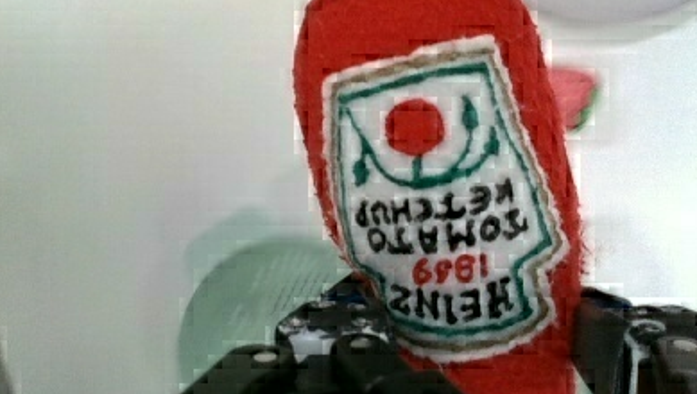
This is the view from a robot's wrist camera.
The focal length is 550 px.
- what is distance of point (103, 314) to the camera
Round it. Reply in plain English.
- 42 centimetres or so.
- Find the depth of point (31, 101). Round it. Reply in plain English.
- Depth: 41 centimetres.
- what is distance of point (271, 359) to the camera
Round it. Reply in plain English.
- I'd say 10 centimetres.
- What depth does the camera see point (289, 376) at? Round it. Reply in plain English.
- 10 centimetres, roughly.
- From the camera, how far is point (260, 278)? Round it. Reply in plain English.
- The depth is 43 centimetres.
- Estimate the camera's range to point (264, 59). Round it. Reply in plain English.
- Around 43 centimetres.
